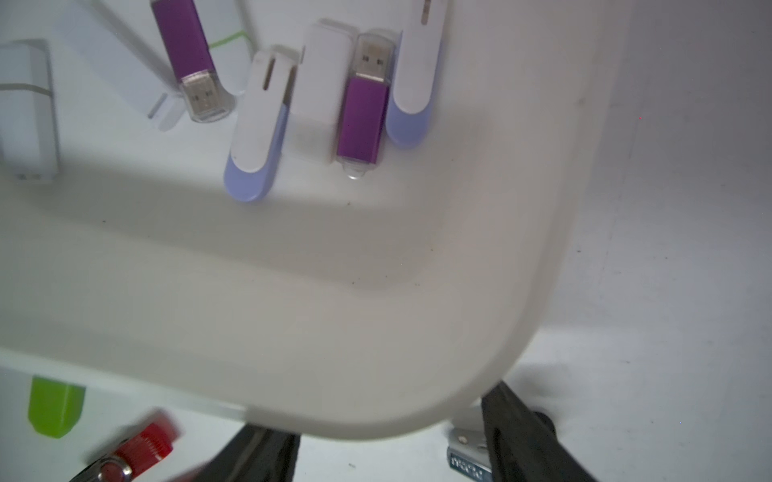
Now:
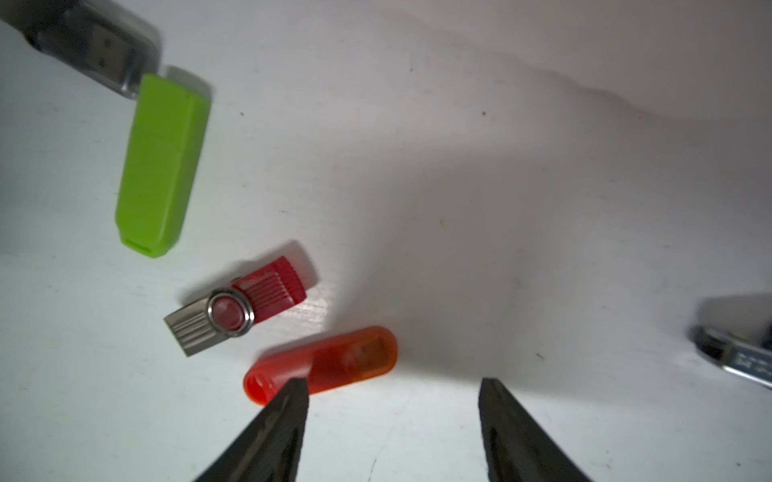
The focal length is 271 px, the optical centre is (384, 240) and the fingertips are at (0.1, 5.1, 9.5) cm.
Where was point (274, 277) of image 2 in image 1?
[145, 442]
